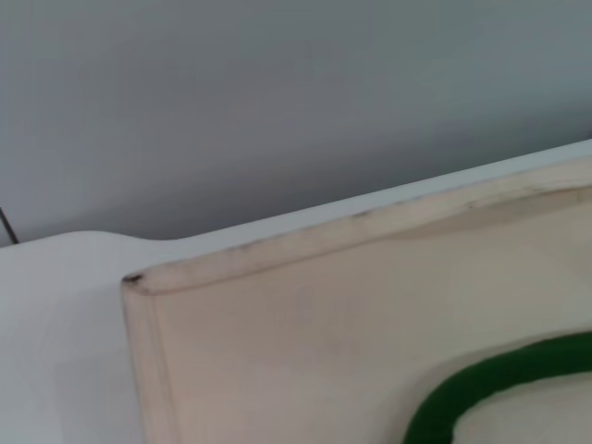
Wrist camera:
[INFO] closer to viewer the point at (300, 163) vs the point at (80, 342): the point at (80, 342)
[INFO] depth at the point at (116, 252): 310mm
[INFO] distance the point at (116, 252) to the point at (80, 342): 55mm
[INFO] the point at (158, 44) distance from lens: 262mm
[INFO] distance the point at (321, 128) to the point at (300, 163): 26mm
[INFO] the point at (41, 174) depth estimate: 290mm
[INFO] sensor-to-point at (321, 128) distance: 329mm
